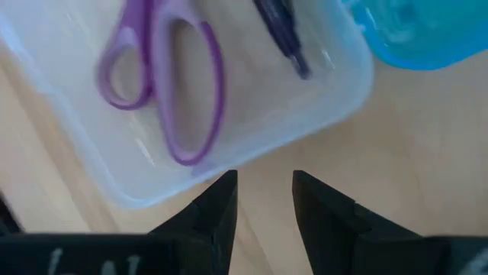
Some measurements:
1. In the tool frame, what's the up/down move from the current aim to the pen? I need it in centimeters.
7.0cm up
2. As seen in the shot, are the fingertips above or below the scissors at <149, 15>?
below
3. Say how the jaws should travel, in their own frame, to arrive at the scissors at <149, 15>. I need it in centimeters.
5.6cm to the left, 7.0cm up and 4.1cm forward
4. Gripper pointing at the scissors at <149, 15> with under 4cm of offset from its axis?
no
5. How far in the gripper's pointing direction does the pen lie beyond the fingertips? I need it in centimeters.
3.1cm
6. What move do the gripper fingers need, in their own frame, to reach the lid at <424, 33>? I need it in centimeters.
6.8cm to the right, 6.1cm up and 1.9cm forward
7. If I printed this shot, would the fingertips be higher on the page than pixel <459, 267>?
yes
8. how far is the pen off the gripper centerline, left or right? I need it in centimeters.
0.5cm to the right
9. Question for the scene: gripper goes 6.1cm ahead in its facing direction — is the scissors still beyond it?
no
